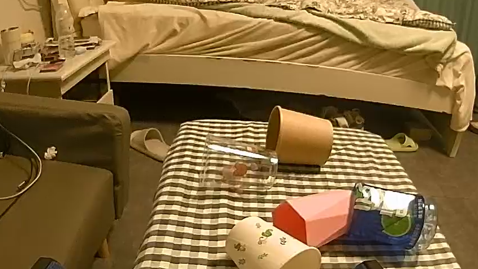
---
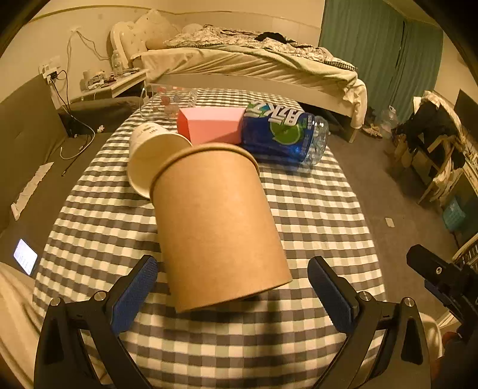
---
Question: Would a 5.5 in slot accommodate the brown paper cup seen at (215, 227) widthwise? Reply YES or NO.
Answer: YES.

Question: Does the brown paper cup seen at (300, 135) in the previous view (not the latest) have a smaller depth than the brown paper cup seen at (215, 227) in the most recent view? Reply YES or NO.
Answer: NO.

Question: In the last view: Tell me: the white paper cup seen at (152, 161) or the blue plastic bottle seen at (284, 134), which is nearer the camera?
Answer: The white paper cup.

